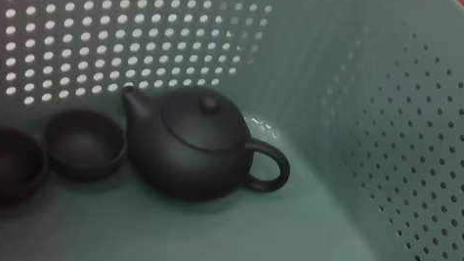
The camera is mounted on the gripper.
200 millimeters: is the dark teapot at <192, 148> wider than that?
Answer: no
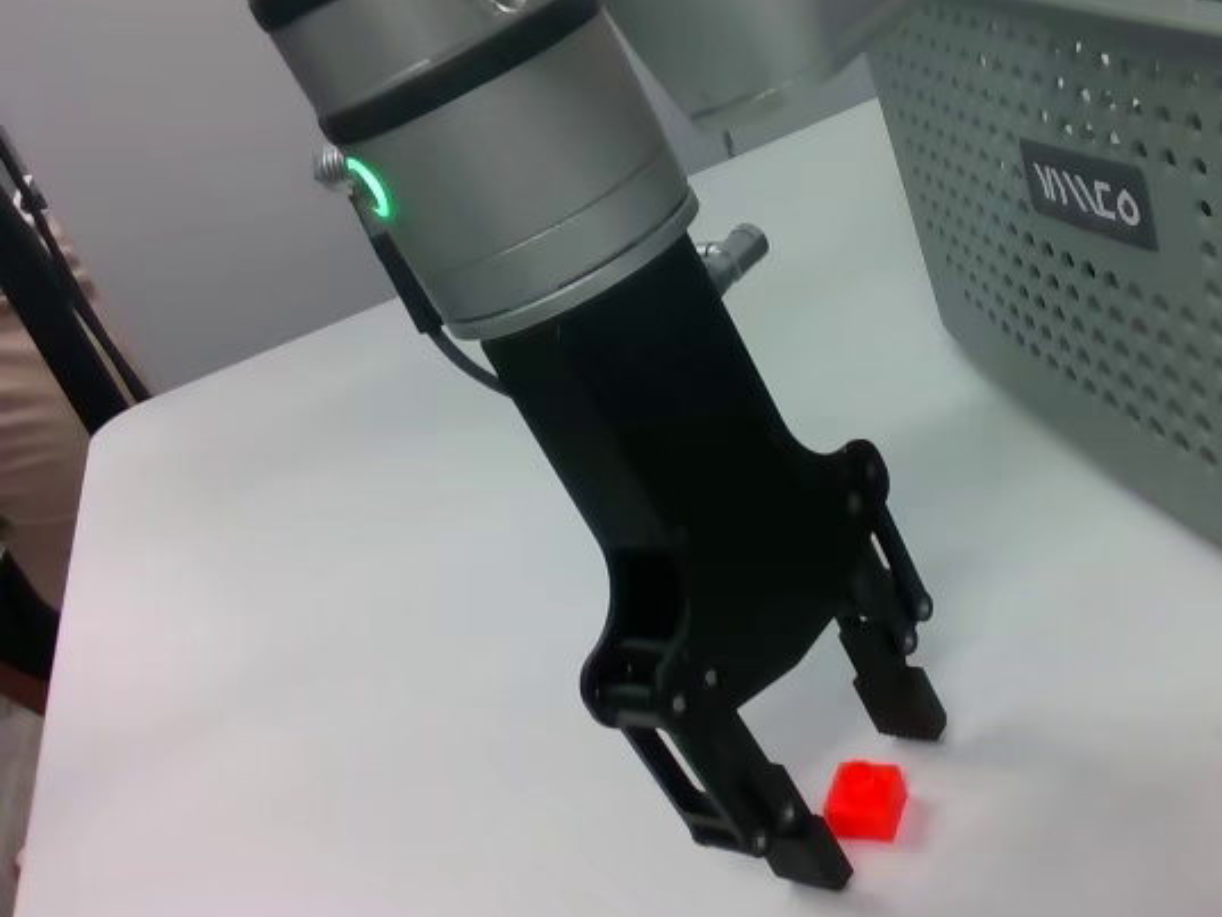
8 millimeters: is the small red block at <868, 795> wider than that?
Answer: yes
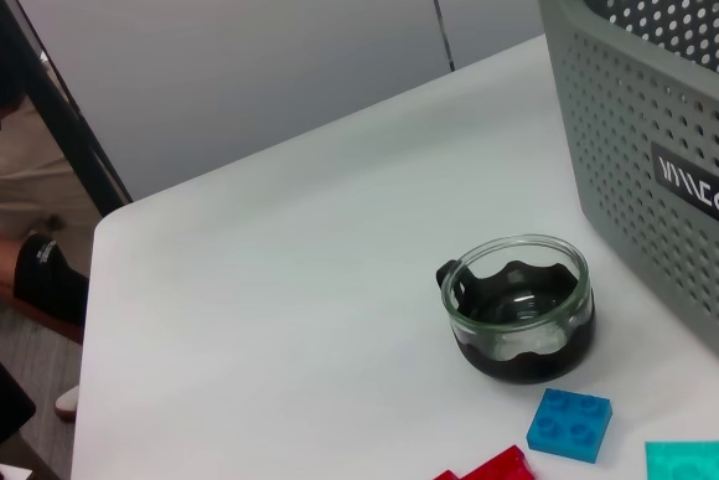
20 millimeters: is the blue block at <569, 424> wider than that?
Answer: yes
